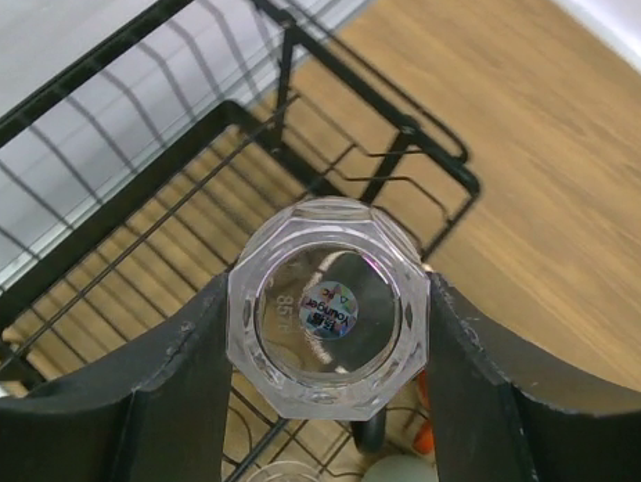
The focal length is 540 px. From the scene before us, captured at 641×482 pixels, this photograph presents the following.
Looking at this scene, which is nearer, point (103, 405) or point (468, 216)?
point (103, 405)

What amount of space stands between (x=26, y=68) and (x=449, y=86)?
0.413 m

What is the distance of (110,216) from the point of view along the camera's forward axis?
1.523ft

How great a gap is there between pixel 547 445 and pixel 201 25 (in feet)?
1.638

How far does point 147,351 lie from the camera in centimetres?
9.5

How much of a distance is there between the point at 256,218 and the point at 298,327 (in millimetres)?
384

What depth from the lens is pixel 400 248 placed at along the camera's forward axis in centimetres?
13.4

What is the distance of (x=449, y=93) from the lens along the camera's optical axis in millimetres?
590

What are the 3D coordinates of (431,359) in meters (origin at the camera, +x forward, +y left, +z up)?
(0.138, -0.028, -0.030)

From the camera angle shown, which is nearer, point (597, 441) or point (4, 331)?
point (597, 441)

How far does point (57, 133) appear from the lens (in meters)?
0.446

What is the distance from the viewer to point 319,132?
55.4 cm

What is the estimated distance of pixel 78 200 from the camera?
539 mm

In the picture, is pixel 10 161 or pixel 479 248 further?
pixel 479 248

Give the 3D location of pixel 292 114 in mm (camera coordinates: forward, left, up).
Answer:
(555, 28, 131)

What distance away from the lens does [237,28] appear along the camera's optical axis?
53.7cm

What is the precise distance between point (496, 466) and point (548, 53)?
64.4 cm
